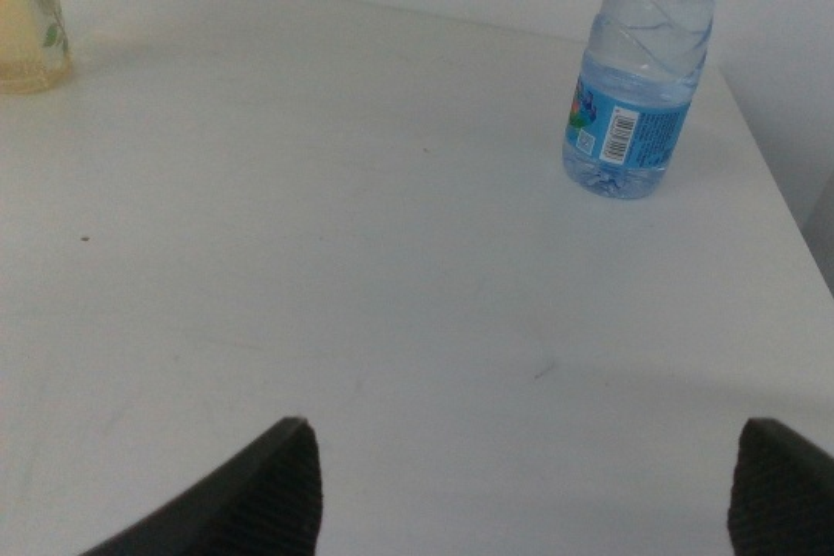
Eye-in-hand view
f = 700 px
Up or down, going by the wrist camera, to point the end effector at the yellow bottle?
up
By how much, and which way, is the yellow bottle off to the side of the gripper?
10.6 inches to the left
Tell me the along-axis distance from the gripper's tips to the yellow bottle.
about 12.4 inches
